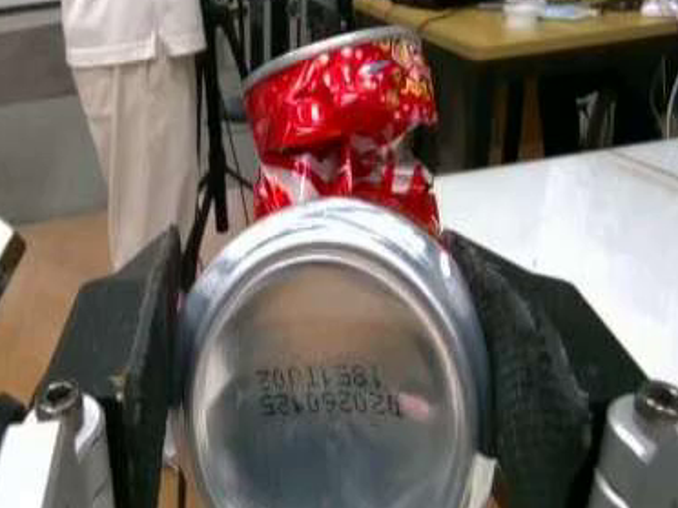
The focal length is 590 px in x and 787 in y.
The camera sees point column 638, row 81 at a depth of 83 inches.
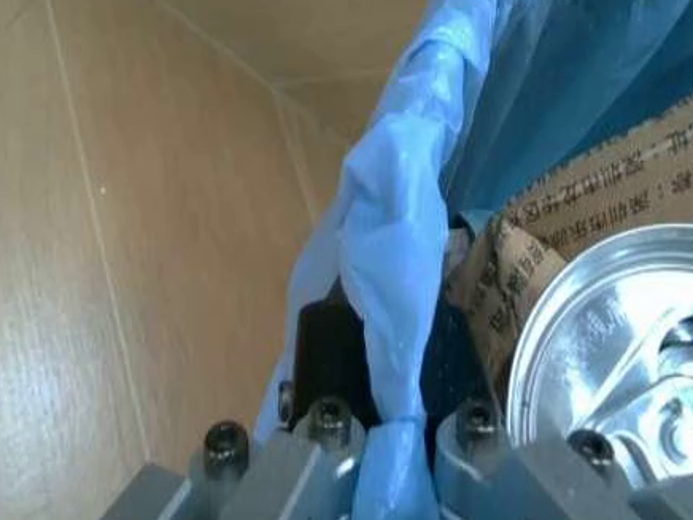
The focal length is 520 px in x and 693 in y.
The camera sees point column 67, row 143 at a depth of 13 inches.
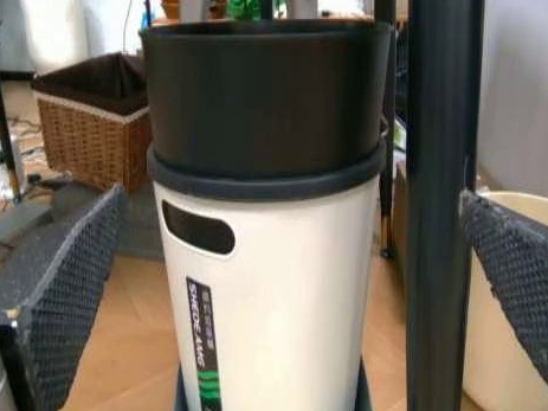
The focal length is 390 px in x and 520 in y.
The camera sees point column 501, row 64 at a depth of 35 inches.
